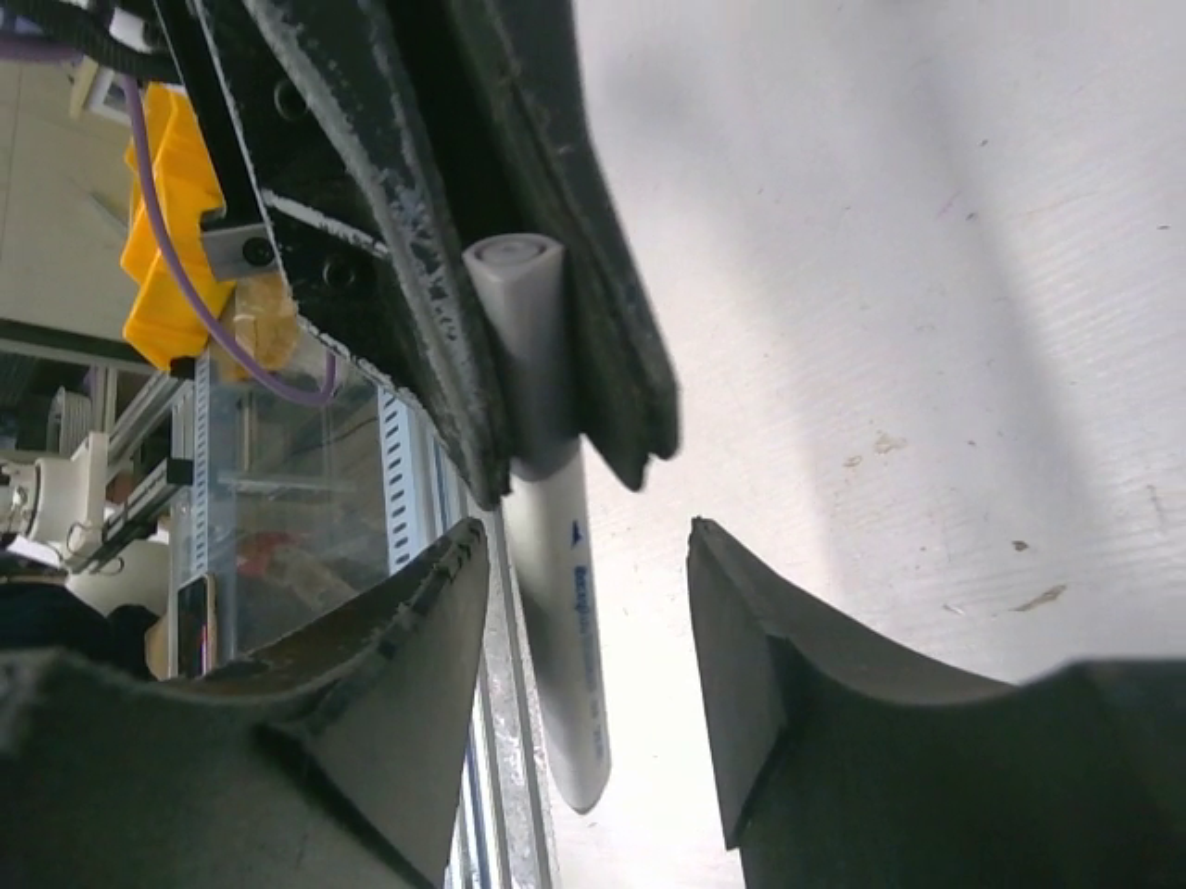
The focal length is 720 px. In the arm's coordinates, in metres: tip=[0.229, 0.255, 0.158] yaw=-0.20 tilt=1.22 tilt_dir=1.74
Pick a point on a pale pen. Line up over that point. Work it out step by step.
Pale pen: at (553, 538)
Spot straight below the gripper: (874, 556)
Gap right in the picture ≈ 0.028 m (measured parallel to the ground, though from here the point appears left of the landing spot)
Gap up in the picture ≈ -0.003 m
Picture right, in the arm's axes = (cos(yaw), sin(yaw)) = (cos(-0.20), sin(-0.20)) = (0.980, -0.199)
Picture up, in the arm's axes = (-sin(yaw), cos(yaw)) = (0.199, 0.980)
Move = gap right × picture right + gap up × picture up = 0.028 × (0.980, -0.199) + (-0.003) × (0.199, 0.980) = (0.027, -0.009) m
New position = tip + move = (0.229, 0.255) + (0.027, -0.009) = (0.256, 0.246) m
Distance to move = √(0.027² + (-0.009)²) = 0.028 m
Lined up already (within 0.02 m)? 0.028 ≥ 0.02, so no
